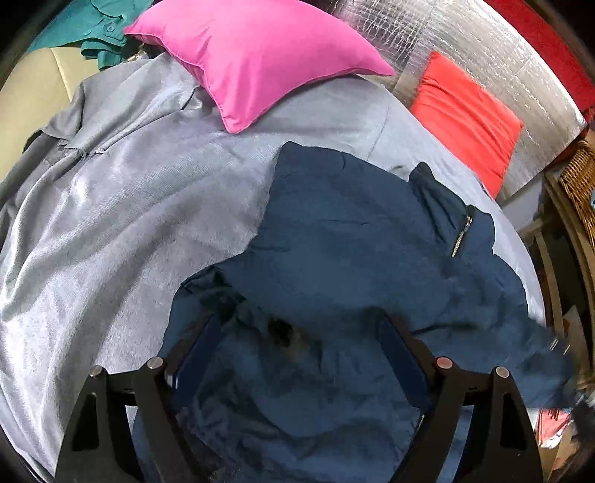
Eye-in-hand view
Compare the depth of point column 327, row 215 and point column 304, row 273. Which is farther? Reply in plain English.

Point column 327, row 215 is deeper.

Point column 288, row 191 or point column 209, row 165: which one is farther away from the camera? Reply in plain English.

It would be point column 209, row 165.

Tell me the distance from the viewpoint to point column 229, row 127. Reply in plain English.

Approximately 22.2 cm.

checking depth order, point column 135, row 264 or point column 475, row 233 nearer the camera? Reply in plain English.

Point column 135, row 264 is nearer the lens.

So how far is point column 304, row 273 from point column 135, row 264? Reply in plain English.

About 14.0 cm.

